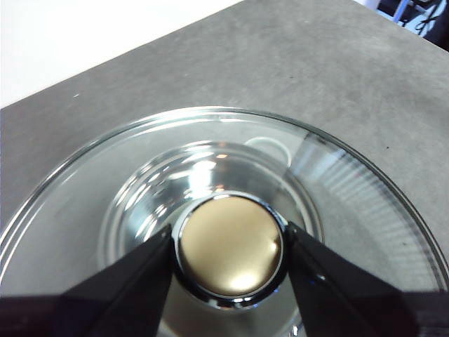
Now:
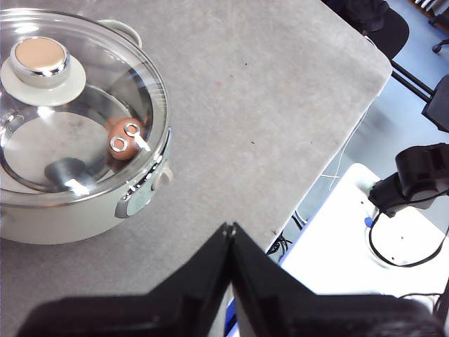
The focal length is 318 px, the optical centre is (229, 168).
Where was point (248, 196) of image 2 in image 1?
hidden
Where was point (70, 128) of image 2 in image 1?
hidden
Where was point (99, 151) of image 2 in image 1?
hidden
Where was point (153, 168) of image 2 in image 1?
hidden
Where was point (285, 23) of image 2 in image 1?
[427, 95]
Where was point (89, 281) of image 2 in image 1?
out of view
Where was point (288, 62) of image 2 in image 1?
[436, 139]
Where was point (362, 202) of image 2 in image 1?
out of view
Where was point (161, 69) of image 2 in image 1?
hidden
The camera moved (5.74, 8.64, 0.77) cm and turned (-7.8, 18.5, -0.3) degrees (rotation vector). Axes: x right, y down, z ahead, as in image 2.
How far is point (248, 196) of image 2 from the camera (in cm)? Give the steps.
Match in image 1: hidden, so can't triangulate
Depth by eye ≈ 50.8 cm
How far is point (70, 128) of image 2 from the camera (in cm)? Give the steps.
Match in image 1: hidden, so can't triangulate
Depth by eye ≈ 44.2 cm
